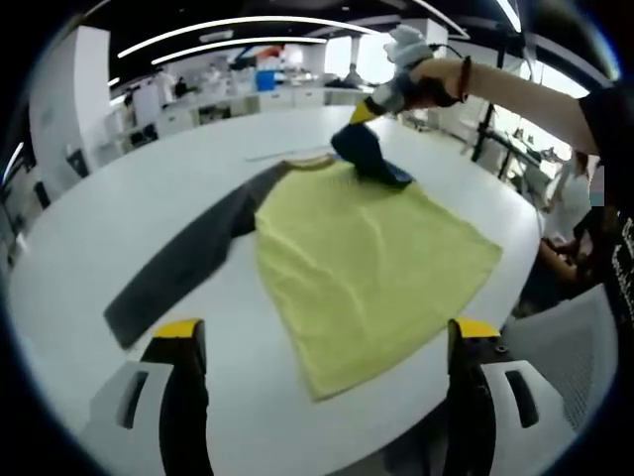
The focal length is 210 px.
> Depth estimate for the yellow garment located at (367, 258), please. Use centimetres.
26.6 cm
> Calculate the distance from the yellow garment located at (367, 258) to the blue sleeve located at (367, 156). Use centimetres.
20.7 cm
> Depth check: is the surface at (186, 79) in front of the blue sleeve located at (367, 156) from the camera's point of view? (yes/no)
no
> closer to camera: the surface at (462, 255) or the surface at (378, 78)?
the surface at (462, 255)
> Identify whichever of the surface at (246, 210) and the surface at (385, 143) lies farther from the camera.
the surface at (385, 143)
